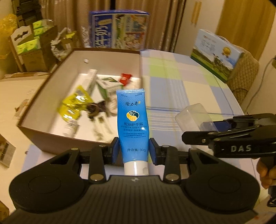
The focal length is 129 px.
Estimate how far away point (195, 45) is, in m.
0.614
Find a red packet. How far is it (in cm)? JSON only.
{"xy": [125, 78], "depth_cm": 43.4}
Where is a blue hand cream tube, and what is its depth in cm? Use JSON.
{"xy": [132, 117], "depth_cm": 16.2}
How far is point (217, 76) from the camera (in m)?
0.581
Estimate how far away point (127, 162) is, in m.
0.135
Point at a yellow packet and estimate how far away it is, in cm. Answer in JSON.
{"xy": [74, 105], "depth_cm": 33.3}
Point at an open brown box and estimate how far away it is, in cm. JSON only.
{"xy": [39, 103], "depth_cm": 24.5}
